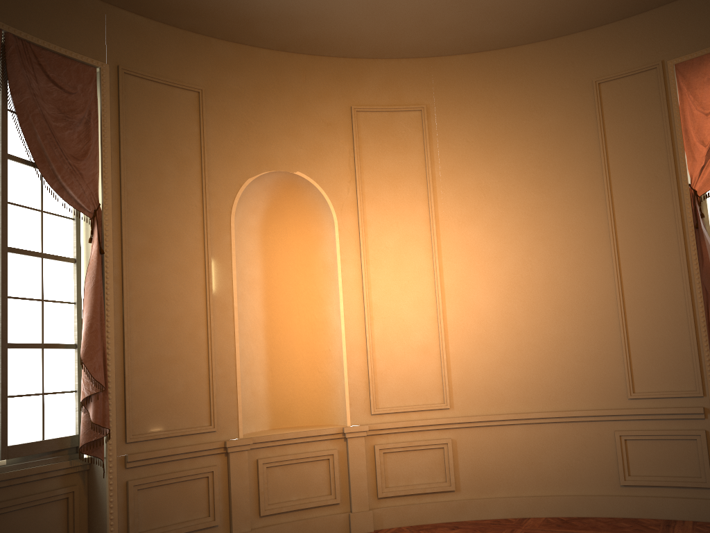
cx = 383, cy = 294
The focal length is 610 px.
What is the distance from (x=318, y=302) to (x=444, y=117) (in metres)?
2.10

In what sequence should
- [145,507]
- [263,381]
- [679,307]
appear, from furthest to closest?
1. [263,381]
2. [679,307]
3. [145,507]

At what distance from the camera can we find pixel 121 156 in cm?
458

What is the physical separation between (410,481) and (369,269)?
1898 mm

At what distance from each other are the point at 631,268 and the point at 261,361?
3.33m

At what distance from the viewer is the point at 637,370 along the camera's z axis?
17.0ft

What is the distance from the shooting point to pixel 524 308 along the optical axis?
18.1 ft

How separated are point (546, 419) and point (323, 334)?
2.12m

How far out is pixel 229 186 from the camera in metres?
5.16

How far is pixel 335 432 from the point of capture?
5.24 m

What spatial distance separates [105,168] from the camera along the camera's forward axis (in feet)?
14.8

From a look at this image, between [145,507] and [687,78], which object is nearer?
[145,507]

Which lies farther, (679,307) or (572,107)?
(572,107)

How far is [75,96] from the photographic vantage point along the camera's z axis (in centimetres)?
436

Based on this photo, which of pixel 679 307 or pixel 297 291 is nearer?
pixel 679 307

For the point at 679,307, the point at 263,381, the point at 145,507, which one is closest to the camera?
the point at 145,507

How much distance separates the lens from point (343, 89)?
5.71 metres

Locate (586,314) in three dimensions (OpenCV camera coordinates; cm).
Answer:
(178, 17, 536)

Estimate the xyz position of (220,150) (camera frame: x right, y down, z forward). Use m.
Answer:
(-1.36, -1.21, 5.16)

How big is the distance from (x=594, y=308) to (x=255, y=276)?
303 cm

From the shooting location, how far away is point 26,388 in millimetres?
3998

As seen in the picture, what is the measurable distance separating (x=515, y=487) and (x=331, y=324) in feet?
7.09

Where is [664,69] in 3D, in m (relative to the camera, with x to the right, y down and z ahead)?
(2.38, -1.91, 5.20)
